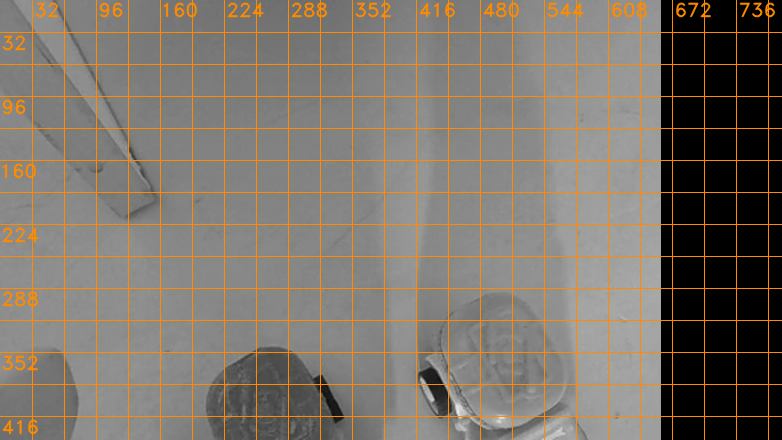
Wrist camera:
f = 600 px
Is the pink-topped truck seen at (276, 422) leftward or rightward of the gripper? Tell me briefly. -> The answer is left.
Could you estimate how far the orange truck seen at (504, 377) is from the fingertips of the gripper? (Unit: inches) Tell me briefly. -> 2.2 inches.
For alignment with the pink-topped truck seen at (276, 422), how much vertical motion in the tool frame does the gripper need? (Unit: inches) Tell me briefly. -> Estimate: 1.5 inches down.
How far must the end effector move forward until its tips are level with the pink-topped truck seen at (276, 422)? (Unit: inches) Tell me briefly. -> Still 0.9 inches.
